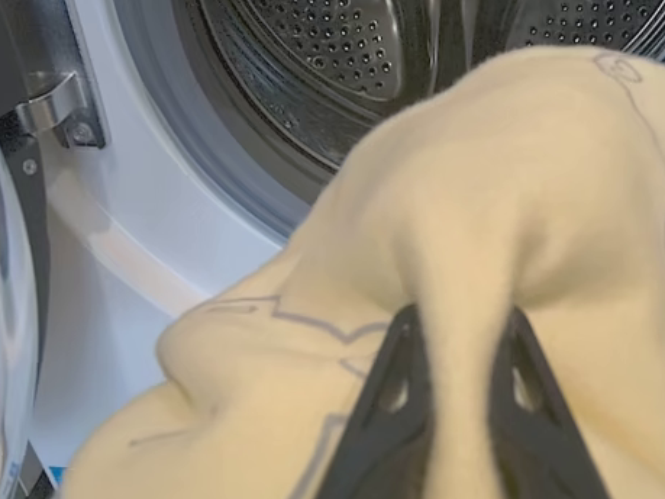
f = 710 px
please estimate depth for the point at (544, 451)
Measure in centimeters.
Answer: 7.2 centimeters.
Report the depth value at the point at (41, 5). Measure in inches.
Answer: 13.8 inches.
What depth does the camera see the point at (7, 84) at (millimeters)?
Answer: 339 millimeters.
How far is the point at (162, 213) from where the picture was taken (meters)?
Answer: 0.425 meters.
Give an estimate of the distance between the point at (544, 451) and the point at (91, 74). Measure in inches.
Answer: 13.8 inches.
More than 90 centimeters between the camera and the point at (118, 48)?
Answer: Nope.
